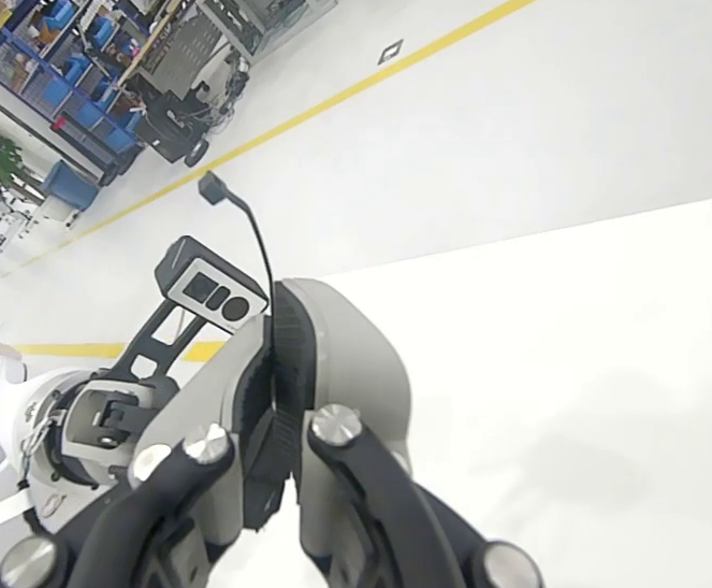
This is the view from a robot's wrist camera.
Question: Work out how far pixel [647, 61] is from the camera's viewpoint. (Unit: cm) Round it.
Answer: Approx. 150 centimetres.

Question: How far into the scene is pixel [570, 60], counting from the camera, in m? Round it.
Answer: Approx. 1.69 metres.

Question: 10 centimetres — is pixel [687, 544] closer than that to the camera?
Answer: No.

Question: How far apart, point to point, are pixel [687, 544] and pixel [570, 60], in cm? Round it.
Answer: Approx. 170 centimetres.

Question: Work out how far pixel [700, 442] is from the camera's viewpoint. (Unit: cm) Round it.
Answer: Approx. 33 centimetres.

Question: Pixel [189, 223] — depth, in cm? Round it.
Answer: Approx. 300 centimetres.

